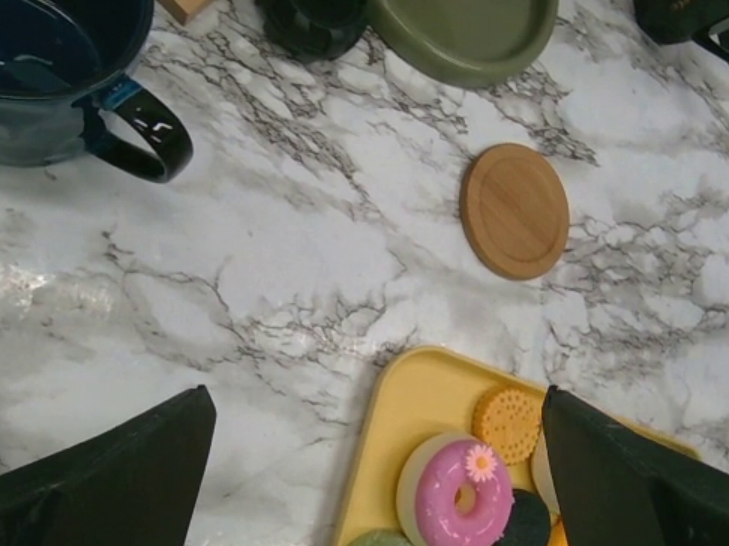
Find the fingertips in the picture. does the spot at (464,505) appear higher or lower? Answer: lower
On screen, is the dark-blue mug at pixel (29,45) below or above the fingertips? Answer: above
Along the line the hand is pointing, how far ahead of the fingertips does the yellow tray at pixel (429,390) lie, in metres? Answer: 0.113 metres
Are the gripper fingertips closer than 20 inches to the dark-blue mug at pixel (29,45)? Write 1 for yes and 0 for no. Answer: 1
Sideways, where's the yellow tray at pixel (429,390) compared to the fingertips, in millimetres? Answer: 23 millimetres right
